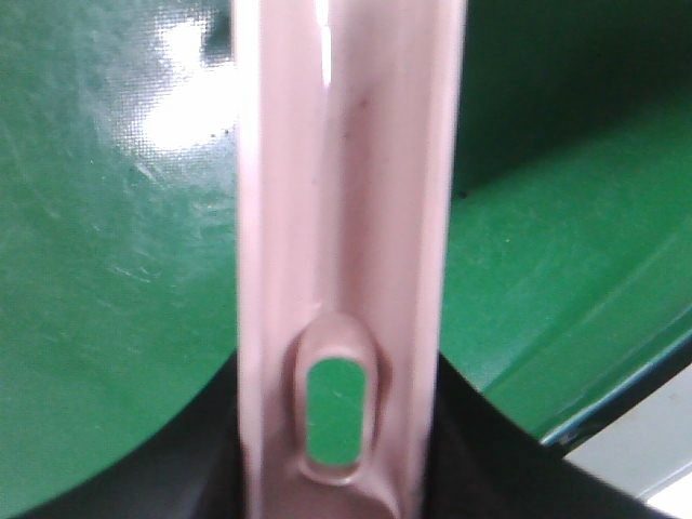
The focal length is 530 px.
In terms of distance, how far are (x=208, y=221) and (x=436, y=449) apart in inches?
4.89

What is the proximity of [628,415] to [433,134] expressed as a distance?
0.537 feet

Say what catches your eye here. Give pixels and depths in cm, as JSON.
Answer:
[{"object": "dustpan handle", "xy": [346, 216], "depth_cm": 11.5}]

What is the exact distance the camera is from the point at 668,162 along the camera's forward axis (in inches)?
6.32

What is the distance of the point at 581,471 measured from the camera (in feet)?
0.222

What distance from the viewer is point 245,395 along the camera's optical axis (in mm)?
87

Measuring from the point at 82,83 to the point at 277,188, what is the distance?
0.292ft

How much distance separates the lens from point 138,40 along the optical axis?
15.0 centimetres

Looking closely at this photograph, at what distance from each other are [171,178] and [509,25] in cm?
11.0

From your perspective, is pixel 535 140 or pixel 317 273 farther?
pixel 535 140

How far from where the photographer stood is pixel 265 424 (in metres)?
0.081

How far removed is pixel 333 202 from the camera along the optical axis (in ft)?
0.379

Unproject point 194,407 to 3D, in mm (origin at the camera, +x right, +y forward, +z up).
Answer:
(-22, 86, -27)

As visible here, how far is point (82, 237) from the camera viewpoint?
0.611 feet

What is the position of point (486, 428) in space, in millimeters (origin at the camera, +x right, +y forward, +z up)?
(23, 78, -28)

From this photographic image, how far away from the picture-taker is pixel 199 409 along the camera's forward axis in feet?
0.277

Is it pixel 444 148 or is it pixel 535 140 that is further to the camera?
pixel 535 140

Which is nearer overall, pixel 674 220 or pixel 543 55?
pixel 543 55
